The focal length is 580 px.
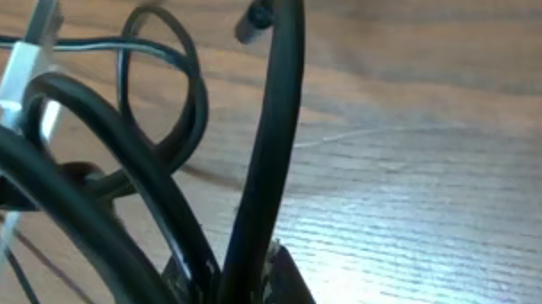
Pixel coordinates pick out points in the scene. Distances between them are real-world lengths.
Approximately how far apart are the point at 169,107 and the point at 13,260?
16.2cm

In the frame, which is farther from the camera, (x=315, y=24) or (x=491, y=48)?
(x=315, y=24)

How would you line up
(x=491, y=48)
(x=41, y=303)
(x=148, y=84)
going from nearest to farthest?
(x=491, y=48) → (x=148, y=84) → (x=41, y=303)

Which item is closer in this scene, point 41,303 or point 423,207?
point 423,207

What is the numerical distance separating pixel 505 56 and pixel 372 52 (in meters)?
0.05

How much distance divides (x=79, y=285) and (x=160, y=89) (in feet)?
0.45

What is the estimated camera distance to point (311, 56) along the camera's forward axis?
267mm

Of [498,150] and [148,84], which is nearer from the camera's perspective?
[498,150]

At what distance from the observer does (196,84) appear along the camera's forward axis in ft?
0.94

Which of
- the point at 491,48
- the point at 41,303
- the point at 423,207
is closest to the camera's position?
the point at 491,48

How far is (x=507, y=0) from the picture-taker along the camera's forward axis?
23.3 cm

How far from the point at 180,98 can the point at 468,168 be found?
0.467 ft

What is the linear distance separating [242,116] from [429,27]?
9.7 cm

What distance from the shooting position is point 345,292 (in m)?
0.28

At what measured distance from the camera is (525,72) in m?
0.23

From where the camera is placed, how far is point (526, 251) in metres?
0.25

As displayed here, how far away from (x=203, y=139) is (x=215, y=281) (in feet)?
0.69

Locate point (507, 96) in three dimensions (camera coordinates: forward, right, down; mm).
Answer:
(240, 94, -23)

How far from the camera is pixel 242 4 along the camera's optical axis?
27.6 cm

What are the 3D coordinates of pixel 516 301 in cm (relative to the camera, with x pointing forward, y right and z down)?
(25.3, 10.0, 6.0)

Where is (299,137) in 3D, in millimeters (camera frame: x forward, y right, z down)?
(278, 13, -7)

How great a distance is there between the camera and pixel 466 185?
25.2 centimetres

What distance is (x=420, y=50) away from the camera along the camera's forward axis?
24.9 cm
